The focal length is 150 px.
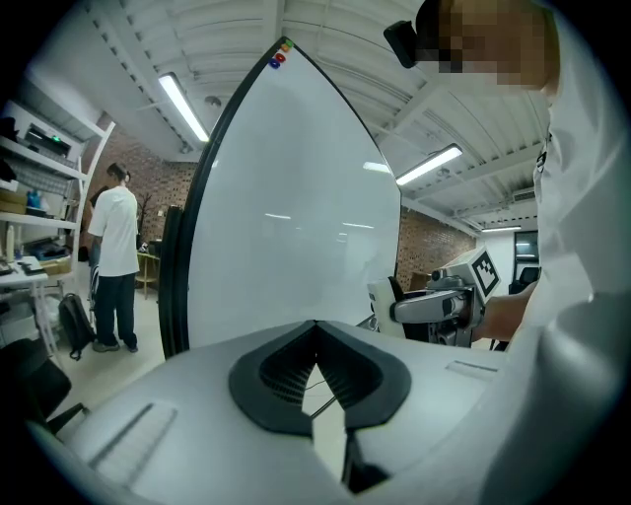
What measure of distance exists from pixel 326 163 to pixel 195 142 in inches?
125.39

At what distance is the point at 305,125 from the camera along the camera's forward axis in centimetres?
30.9

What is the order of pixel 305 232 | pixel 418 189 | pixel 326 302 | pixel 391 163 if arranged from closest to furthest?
pixel 305 232 → pixel 326 302 → pixel 391 163 → pixel 418 189

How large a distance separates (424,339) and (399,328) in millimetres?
56

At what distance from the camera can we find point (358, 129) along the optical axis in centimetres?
51.2

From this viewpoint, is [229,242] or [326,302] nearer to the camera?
[229,242]

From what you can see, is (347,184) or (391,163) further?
(391,163)

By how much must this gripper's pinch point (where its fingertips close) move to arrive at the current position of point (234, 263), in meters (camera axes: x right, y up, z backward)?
(-0.142, 0.031, -0.120)

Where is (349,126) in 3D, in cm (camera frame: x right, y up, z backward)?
(13.1, 46.8, -45.8)

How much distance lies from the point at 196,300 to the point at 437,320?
331 millimetres

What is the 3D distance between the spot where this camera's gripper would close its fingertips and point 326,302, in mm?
338

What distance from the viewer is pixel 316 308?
0.399 m

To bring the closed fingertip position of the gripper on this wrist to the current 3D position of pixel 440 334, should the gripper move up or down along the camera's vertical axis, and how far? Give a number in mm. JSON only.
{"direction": "down", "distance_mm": 68}

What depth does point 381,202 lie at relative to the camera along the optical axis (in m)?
0.716

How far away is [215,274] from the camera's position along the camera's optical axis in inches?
8.17

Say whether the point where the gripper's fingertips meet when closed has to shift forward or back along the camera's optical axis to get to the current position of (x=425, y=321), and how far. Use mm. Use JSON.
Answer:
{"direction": "forward", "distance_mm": 35}

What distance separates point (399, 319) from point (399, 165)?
283.9 centimetres

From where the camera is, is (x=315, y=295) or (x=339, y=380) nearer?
(x=339, y=380)

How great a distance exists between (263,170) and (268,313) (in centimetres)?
28.1

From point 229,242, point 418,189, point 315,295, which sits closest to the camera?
point 229,242

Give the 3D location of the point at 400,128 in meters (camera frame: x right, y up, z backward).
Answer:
(1.090, 1.552, -1.417)

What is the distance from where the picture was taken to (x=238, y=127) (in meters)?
0.200

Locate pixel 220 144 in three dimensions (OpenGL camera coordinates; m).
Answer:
(-0.152, 0.172, -0.186)

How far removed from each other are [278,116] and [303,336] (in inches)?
15.35

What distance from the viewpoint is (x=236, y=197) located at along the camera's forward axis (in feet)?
0.727

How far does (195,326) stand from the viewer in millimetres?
183

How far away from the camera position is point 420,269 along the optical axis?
9.812ft
